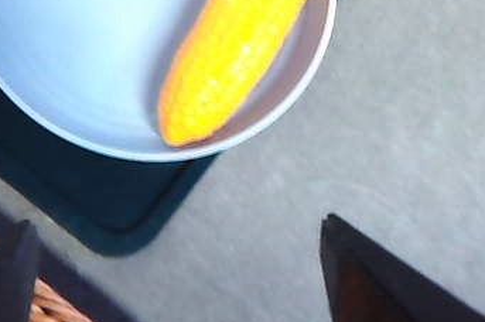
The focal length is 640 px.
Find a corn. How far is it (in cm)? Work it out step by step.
Pixel: (253, 3)
Edges: (201, 13), (274, 54)
Size in pixels = √((274 − 201)² + (54 − 13)²) = 84 px
True size ≈ 4.4 cm
Distance = focal length × true size ÷ size in pixels = 640 × 4.4 ÷ 84 = 33.5 cm
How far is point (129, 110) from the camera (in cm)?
35.3
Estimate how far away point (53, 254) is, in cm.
33.3
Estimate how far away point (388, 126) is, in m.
0.38
